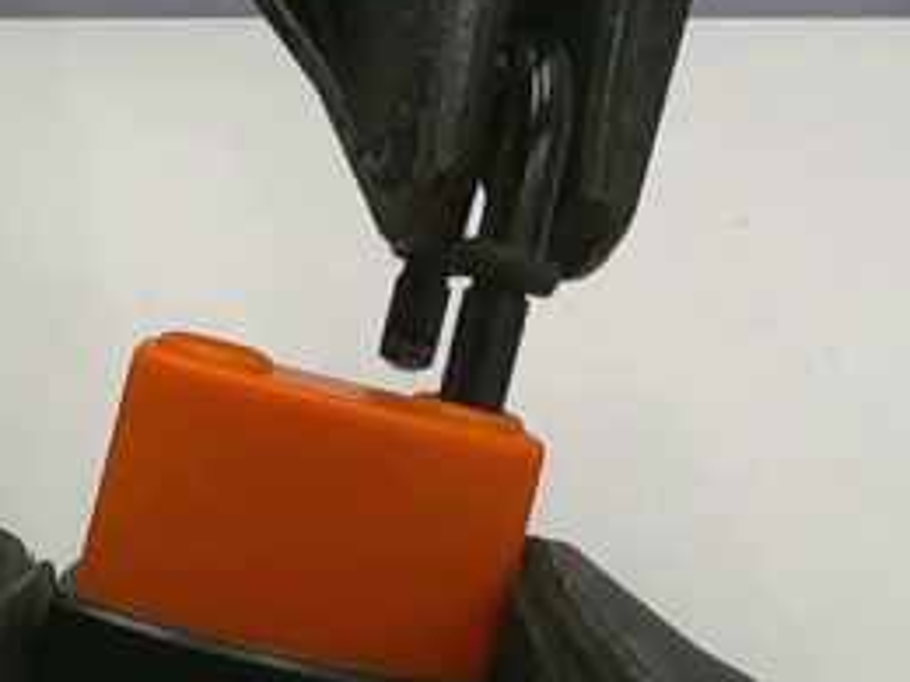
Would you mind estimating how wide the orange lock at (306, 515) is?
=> 0.027 meters
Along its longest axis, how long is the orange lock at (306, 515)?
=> 0.041 meters
